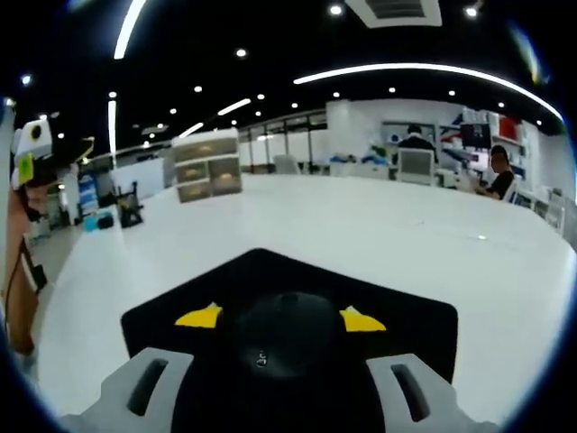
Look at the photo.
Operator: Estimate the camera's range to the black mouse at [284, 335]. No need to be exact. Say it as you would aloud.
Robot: Eight centimetres
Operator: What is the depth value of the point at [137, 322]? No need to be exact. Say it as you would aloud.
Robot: Twelve centimetres
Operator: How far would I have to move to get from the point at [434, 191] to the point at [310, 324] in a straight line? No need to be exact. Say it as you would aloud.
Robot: Seventy-seven centimetres
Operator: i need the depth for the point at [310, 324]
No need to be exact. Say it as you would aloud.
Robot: Nine centimetres
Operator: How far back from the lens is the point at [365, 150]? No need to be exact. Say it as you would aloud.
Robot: Four hundred forty-nine centimetres
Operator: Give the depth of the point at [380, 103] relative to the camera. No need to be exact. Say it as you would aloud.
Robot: Three hundred seventy-eight centimetres
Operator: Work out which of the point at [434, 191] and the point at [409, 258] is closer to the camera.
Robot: The point at [409, 258]
